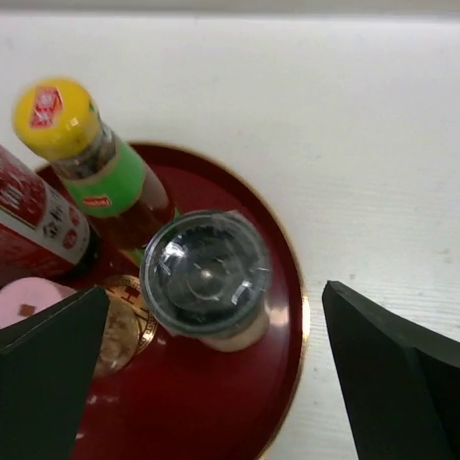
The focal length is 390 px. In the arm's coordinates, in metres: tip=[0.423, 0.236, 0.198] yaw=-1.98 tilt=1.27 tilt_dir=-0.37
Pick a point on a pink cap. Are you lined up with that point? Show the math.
Pink cap: at (25, 297)
Where the gripper would land if lowered straight down: (225, 311)
Offset right in the image ≈ -0.117 m
Offset up in the image ≈ 0.017 m
Image right, in the arm's axes = (cos(yaw), sin(yaw)) = (cos(-1.98), sin(-1.98)) = (-0.398, -0.917)
Image up, in the arm's axes = (-sin(yaw), cos(yaw)) = (0.917, -0.398)
Move = offset right * image right + offset up * image up = -0.117 * (-0.398, -0.917) + 0.017 * (0.917, -0.398) = (0.062, 0.101) m
New position = tip + move = (0.423, 0.236) + (0.062, 0.101) = (0.485, 0.337) m
Distance to move = sqrt(0.062^2 + 0.101^2) = 0.119 m
Lined up (within 0.02 m)? 0.119 >= 0.02, so no
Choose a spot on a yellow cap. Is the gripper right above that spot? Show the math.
Yellow cap: at (57, 118)
Where the gripper would land if lowered straight down: (225, 311)
Offset right in the image ≈ -0.059 m
Offset up in the image ≈ 0.065 m
Image right, in the arm's axes = (cos(yaw), sin(yaw)) = (cos(-1.98), sin(-1.98)) = (-0.398, -0.917)
Image up, in the arm's axes = (-sin(yaw), cos(yaw)) = (0.917, -0.398)
Move = offset right * image right + offset up * image up = -0.059 * (-0.398, -0.917) + 0.065 * (0.917, -0.398) = (0.083, 0.028) m
New position = tip + move = (0.423, 0.236) + (0.083, 0.028) = (0.506, 0.264) m
Distance to move = sqrt(0.083^2 + 0.028^2) = 0.088 m
Lined up (within 0.02 m)? 0.088 >= 0.02, so no
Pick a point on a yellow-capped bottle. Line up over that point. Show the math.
Yellow-capped bottle: at (124, 201)
Where the gripper would land if lowered straight down: (225, 311)
Offset right in the image ≈ -0.051 m
Offset up in the image ≈ 0.057 m
Image right, in the arm's axes = (cos(yaw), sin(yaw)) = (cos(-1.98), sin(-1.98)) = (-0.398, -0.917)
Image up, in the arm's axes = (-sin(yaw), cos(yaw)) = (0.917, -0.398)
Move = offset right * image right + offset up * image up = -0.051 * (-0.398, -0.917) + 0.057 * (0.917, -0.398) = (0.073, 0.024) m
New position = tip + move = (0.423, 0.236) + (0.073, 0.024) = (0.496, 0.260) m
Distance to move = sqrt(0.073^2 + 0.024^2) = 0.077 m
Already lined up (within 0.02 m)? 0.077 >= 0.02, so no
